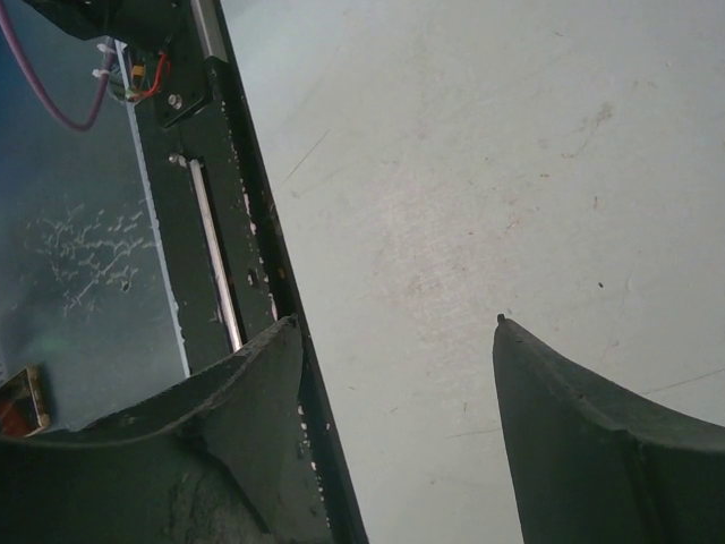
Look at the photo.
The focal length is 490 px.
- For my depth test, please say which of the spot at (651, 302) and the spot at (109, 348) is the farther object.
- The spot at (109, 348).
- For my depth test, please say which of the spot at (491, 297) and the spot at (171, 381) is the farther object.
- The spot at (171, 381).
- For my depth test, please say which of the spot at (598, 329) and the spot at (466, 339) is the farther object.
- The spot at (466, 339).
